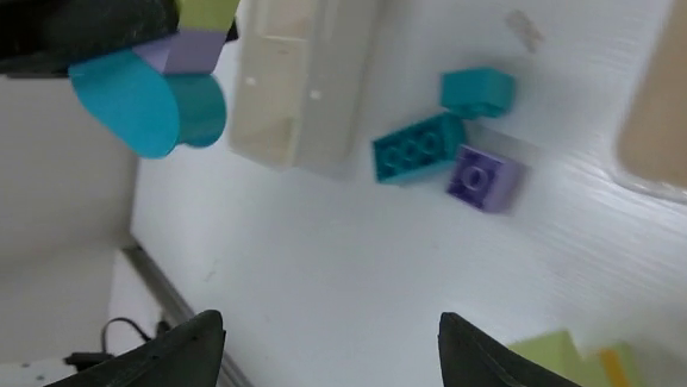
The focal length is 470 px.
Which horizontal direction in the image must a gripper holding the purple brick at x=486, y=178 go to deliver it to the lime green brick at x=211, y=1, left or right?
left

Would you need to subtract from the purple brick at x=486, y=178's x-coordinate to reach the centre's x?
yes

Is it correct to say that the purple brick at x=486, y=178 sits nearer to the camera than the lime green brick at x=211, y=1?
no

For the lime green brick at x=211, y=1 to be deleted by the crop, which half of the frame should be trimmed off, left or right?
left

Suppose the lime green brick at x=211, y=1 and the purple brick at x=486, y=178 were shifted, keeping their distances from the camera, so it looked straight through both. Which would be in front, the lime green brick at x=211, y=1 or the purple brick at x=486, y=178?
the lime green brick

